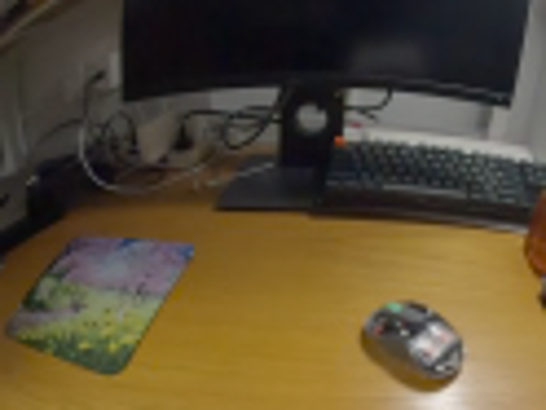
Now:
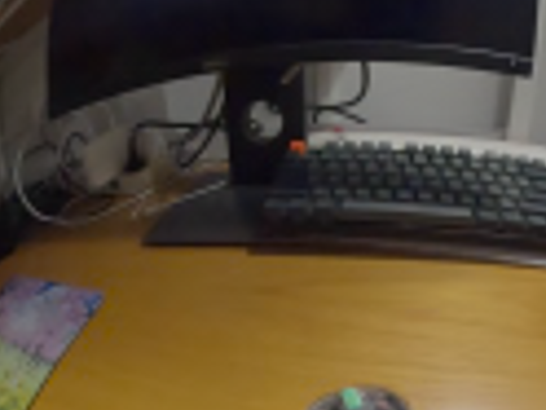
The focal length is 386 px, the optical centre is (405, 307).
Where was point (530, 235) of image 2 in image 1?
[503, 210]
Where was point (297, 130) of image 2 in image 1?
[337, 127]
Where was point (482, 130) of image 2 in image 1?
[469, 129]
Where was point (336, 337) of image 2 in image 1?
[385, 269]
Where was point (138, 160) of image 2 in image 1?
[186, 141]
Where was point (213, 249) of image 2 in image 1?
[280, 213]
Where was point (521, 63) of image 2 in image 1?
[505, 99]
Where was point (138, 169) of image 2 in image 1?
[187, 148]
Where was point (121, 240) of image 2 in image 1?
[191, 205]
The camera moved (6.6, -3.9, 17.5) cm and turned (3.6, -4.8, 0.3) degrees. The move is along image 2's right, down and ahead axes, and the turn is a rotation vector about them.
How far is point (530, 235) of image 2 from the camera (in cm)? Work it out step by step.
Same point in image 1: (503, 210)
Lens distortion: too large to triangulate
Depth by eye ≈ 35.2 cm
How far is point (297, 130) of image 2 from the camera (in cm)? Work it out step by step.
Same point in image 1: (337, 127)
Lens distortion: too large to triangulate
Depth by eye ≈ 40.5 cm
